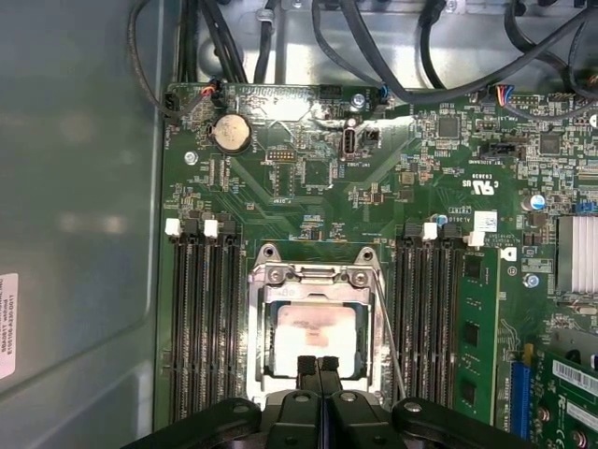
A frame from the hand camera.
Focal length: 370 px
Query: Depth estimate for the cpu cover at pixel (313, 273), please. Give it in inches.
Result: The cpu cover at pixel (313, 273) sits about 8.0 in away.
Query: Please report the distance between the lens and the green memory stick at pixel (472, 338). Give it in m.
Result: It's 0.188 m away.
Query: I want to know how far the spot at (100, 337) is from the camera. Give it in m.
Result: About 0.157 m from the camera.
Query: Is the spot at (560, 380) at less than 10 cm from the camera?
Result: No
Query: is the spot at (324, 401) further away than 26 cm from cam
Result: No
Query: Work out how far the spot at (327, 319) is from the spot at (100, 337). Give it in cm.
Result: ~11.0 cm
